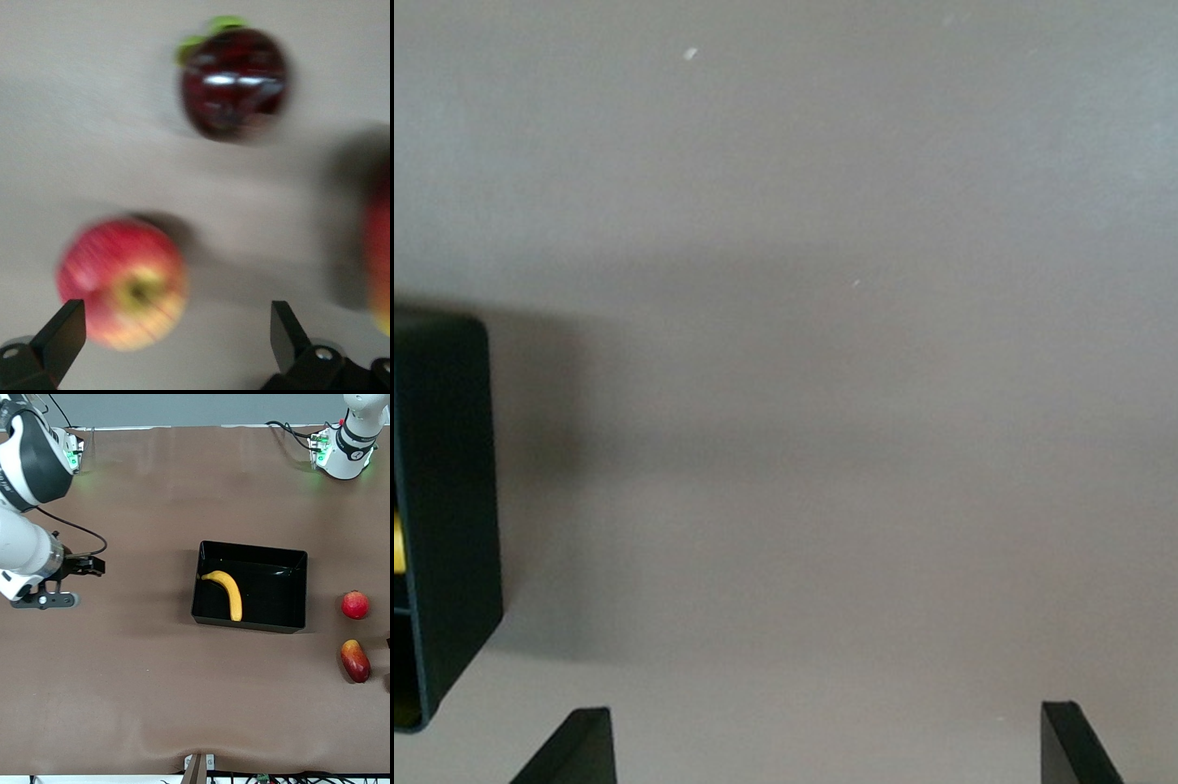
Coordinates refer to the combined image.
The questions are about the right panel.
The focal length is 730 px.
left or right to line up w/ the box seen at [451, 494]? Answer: Left, that's it.
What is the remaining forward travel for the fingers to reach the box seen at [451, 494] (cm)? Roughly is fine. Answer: 26 cm in the pointing direction.
